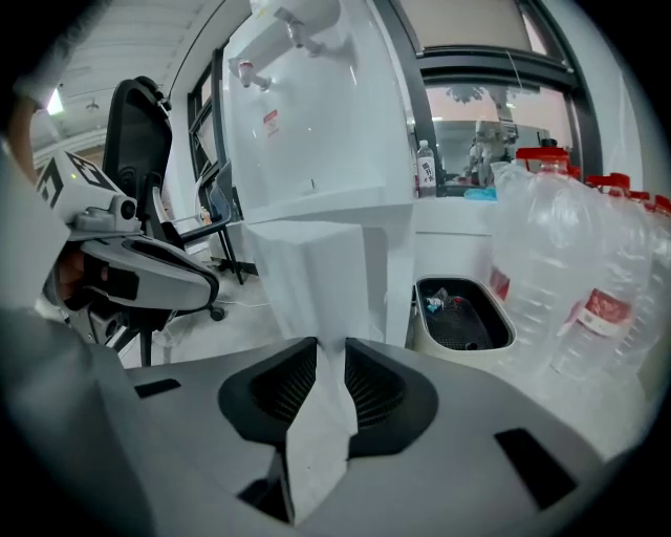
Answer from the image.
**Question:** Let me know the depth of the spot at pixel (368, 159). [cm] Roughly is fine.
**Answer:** 16 cm

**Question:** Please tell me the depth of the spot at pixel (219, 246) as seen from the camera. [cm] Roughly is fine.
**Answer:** 125 cm

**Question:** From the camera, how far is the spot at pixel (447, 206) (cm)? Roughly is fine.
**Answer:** 39 cm

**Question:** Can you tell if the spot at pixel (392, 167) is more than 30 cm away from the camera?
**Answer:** No

